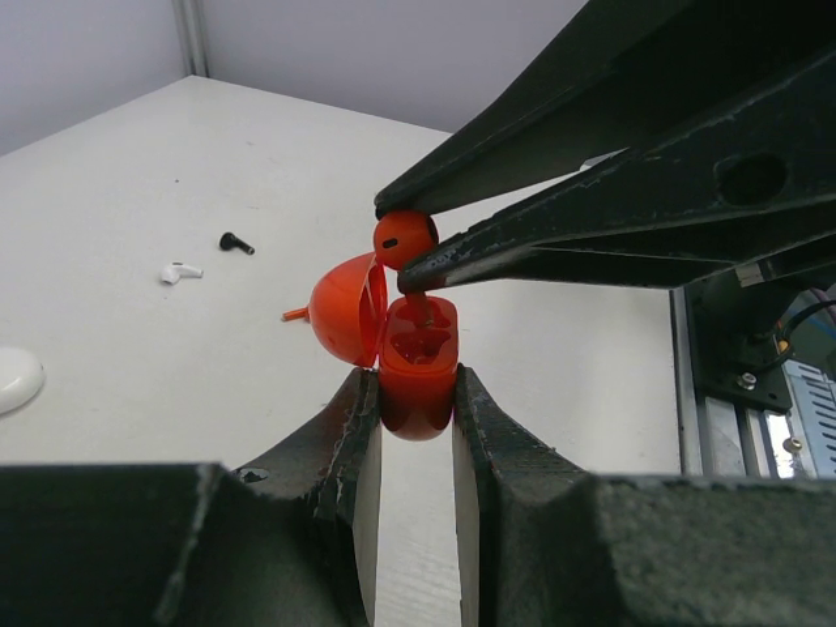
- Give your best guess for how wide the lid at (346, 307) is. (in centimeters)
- About 2.1 centimeters
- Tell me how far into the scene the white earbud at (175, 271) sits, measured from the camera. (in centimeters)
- About 42.3 centimeters
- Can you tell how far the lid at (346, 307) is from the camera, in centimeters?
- About 12.8 centimeters
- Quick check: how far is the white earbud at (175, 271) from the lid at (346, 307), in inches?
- About 13.8 inches
